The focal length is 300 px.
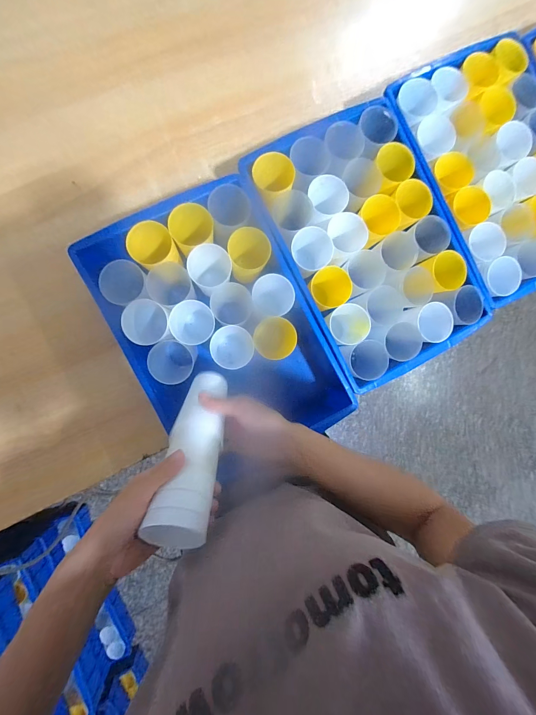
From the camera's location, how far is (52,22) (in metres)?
0.55

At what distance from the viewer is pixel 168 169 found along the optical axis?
1.774 ft

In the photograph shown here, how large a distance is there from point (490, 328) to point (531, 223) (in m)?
1.13

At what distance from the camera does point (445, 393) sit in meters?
1.37

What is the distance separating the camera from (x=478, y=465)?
55.58 inches

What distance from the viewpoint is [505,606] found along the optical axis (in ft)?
0.59

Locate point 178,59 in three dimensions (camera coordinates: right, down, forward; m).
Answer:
(-0.167, -0.556, 0.554)

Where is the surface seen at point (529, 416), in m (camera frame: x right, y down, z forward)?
(1.280, 0.290, 1.450)

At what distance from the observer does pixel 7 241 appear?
50.3cm

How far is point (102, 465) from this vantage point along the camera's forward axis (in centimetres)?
50.7

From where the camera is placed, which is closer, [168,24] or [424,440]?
[168,24]

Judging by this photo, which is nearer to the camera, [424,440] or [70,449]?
[70,449]

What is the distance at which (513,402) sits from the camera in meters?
1.43

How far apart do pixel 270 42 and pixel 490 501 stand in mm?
1890

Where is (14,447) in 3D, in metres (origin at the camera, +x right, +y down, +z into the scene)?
(-0.423, 0.150, 0.495)

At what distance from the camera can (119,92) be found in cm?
55.2

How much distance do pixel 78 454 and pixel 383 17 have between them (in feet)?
3.37

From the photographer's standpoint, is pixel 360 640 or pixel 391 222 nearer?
pixel 360 640

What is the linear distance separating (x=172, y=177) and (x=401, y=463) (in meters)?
1.41

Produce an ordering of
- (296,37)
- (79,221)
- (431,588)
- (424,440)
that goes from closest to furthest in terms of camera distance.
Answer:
(431,588) < (79,221) < (296,37) < (424,440)

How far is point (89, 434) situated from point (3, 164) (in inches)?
19.38

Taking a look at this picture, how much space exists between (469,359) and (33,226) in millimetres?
1627

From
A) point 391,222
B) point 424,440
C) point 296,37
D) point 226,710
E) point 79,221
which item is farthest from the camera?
point 424,440
